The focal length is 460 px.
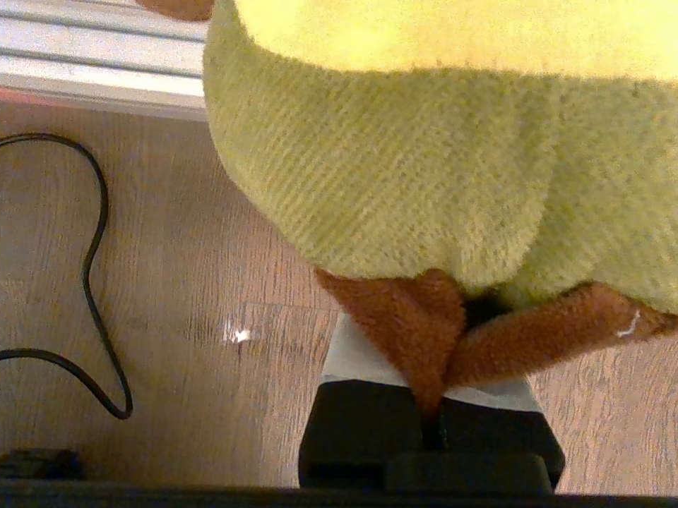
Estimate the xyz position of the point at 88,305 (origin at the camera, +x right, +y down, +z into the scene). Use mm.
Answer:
(-313, 65, 582)

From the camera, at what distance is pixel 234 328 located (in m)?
0.582

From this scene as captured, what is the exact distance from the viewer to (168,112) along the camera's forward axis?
1.877ft

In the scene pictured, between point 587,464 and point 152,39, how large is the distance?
75.3cm

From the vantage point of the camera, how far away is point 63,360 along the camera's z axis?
58.1 cm

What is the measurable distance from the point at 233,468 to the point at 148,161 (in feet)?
1.323

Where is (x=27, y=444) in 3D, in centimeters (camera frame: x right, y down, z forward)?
(-38.8, 23.8, 58.1)

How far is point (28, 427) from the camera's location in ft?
1.906

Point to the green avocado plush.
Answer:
(475, 176)

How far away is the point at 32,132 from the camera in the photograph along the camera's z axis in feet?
1.910

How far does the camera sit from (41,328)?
582mm

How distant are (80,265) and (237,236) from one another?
198 mm

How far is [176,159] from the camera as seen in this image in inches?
22.97

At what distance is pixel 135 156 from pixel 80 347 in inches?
9.79

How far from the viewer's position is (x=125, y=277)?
0.583 m
